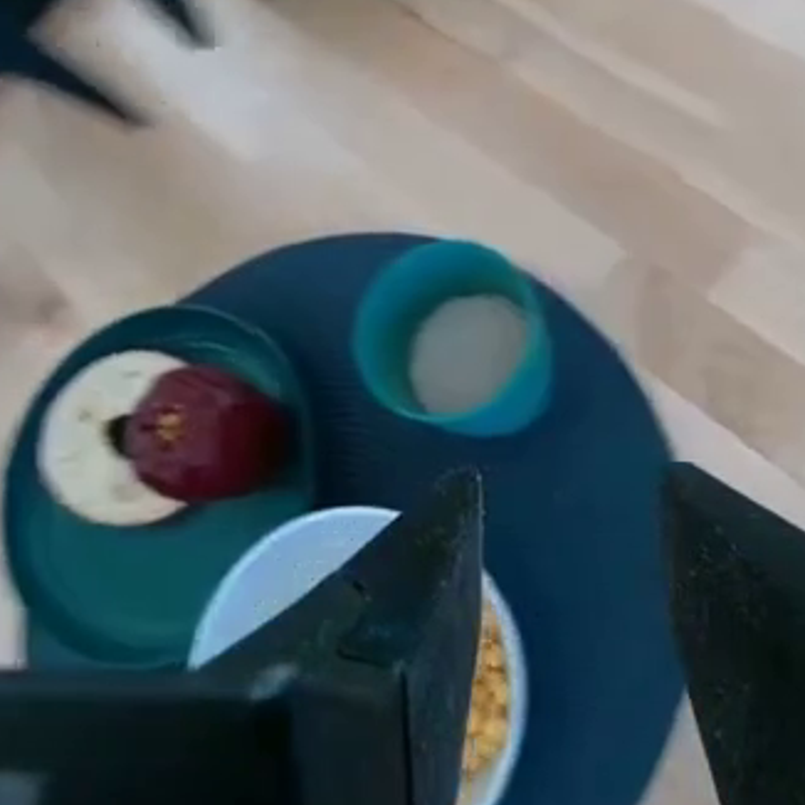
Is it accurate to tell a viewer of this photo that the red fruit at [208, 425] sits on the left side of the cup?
Yes
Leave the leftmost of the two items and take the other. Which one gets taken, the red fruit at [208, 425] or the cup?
The cup
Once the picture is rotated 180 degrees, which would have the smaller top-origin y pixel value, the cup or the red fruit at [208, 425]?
The red fruit
